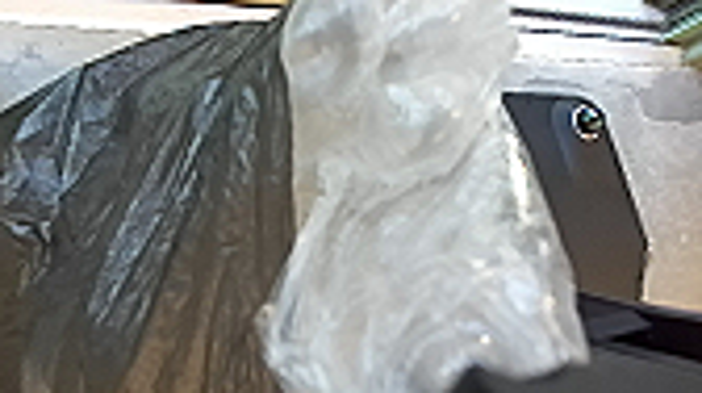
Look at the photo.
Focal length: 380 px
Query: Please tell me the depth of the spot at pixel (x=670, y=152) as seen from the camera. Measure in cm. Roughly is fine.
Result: About 101 cm
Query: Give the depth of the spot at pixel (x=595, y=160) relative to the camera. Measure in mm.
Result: About 568 mm
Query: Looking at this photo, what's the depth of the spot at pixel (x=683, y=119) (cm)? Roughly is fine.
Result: About 103 cm
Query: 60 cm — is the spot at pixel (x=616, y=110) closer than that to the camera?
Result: No
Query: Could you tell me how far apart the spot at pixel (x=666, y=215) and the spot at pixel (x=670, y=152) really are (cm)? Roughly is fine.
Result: About 17 cm
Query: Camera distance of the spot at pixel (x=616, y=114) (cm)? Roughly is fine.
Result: About 98 cm
